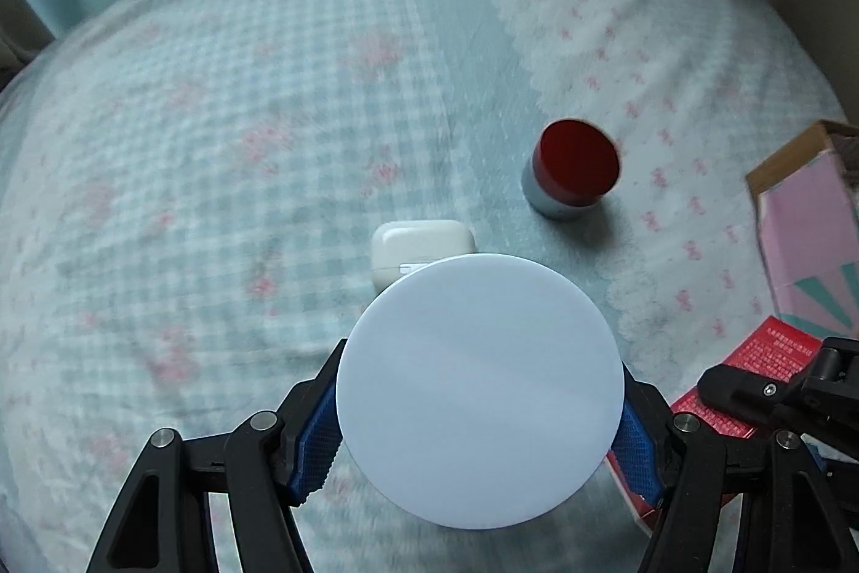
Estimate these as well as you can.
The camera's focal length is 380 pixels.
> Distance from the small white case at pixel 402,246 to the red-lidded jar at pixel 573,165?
11 centimetres
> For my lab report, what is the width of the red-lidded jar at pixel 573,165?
5 centimetres
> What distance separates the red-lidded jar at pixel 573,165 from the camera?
21 centimetres
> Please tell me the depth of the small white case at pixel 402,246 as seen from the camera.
20 centimetres
